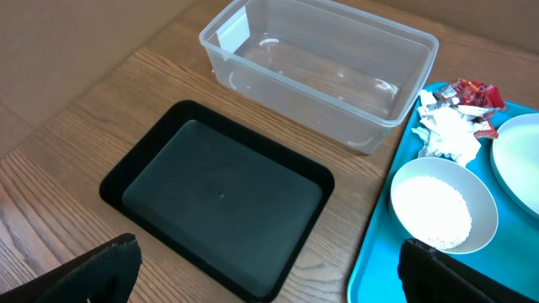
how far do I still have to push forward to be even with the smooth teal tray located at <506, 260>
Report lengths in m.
Roughly 0.170 m
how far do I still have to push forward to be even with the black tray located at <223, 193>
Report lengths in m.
Roughly 0.254 m
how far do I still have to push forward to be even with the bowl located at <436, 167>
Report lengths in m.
Roughly 0.244 m
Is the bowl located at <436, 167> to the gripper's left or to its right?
Right
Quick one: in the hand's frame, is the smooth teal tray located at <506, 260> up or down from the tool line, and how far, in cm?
19.3 cm down
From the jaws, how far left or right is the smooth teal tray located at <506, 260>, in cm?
29.0 cm to the right
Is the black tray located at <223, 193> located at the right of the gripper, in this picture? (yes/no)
No
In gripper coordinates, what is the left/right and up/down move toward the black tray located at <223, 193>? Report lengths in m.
0.067 m to the left; 0.152 m down
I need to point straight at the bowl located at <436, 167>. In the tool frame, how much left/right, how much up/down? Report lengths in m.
0.220 m to the right; 0.105 m down
